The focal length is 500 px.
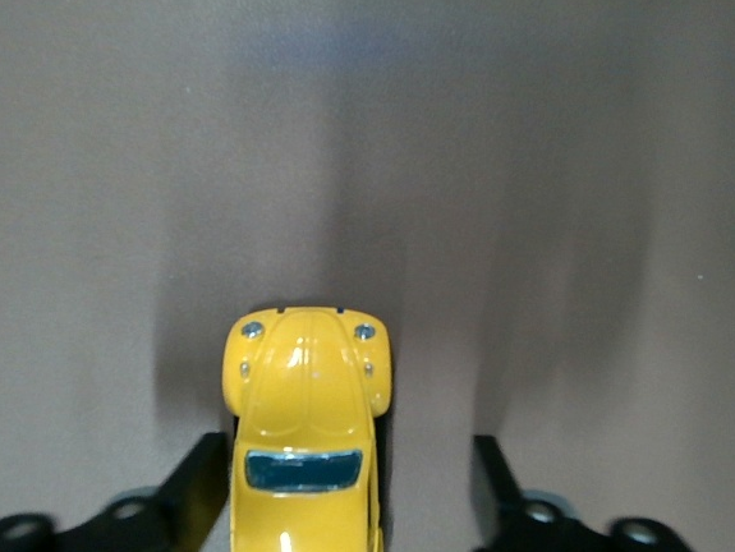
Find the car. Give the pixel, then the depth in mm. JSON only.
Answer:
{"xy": [303, 450], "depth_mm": 129}

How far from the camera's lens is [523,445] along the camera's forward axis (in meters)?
0.163

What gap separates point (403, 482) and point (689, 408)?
101 mm

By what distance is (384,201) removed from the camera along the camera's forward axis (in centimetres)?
15.2

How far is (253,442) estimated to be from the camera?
0.423 ft

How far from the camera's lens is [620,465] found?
165mm

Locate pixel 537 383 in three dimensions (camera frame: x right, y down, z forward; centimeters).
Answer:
(5.6, 3.6, 16.0)

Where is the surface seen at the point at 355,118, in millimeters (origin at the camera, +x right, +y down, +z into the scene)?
(-3, -48, 149)

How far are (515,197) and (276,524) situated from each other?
11.5 centimetres

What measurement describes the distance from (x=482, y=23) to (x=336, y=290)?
9.3 cm

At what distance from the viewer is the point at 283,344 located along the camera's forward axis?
0.133m

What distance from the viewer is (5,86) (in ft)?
0.474

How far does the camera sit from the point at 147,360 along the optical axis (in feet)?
0.508

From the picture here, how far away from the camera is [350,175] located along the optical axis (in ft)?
0.495

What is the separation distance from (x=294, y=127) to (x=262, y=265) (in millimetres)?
43
